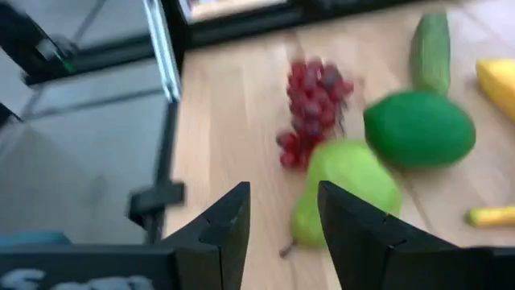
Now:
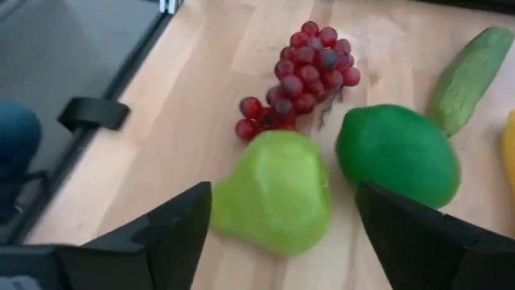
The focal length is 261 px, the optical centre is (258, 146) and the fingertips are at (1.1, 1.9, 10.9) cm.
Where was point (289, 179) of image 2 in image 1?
[352, 172]
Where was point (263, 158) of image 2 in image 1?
[329, 164]
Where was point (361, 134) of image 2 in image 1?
[385, 122]
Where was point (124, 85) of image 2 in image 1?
[168, 169]
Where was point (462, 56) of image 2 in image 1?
[418, 43]
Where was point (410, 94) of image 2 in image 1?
[394, 81]
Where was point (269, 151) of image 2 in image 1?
[332, 158]
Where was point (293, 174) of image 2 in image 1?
[354, 167]
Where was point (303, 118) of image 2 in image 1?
[331, 131]
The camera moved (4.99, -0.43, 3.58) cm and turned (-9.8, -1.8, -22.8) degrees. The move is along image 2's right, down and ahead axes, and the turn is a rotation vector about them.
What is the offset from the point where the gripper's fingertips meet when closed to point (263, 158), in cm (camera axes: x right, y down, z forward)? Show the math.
In image 1: (329, 164)
Lens distortion: small
With the camera's turn undone = (329, 164) rotated by (9.8, 1.8, 22.8) degrees = (333, 148)
Parallax in x = 333 − 263 = 70 px
Pixels from centre = 333 − 258 = 75 px
Depth = (focal length × move right − pixels from centre × move ahead) / parallax = (261 × 4.99 − 75 × 3.58) / 70 = (1302.39 − 268.5) / 70 = 1033.89 / 70 = 14.8 cm
Right of the camera = (x − centre x) × depth / focal length = (263 − 258) × 14.8 / 261 = 0.3 cm
Down from the camera = (y − centre y) × depth / focal length = (158 − 146) × 14.8 / 261 = 0.7 cm
From the fingertips = (right, down, depth) − fingertips = (0.3, 0.7, 14.8) − (1.1, 1.9, 10.9) = (-0.8, -1.2, 3.9) cm
Between the fingers? no
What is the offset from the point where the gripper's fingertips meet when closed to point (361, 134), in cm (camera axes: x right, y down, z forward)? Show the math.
In image 1: (385, 122)
Lens distortion: small
With the camera's turn undone = (385, 122) rotated by (9.8, 1.8, 22.8) degrees = (405, 131)
Parallax in x = 405 − 361 = 44 px
Pixels from centre = 405 − 258 = 147 px
Depth = (focal length × move right − pixels from centre × move ahead) / parallax = (261 × 4.99 − 147 × 3.58) / 44 = (1302.39 − 526.26) / 44 = 776.13 / 44 = 17.6 cm
Right of the camera = (x − centre x) × depth / focal length = (361 − 258) × 17.6 / 261 = 6.9 cm
Down from the camera = (y − centre y) × depth / focal length = (134 − 146) × 17.6 / 261 = -0.8 cm
From the fingertips = (right, down, depth) − fingertips = (6.9, -0.8, 17.6) − (1.1, 1.9, 10.9) = (5.8, -2.7, 6.7) cm
Between the fingers? no
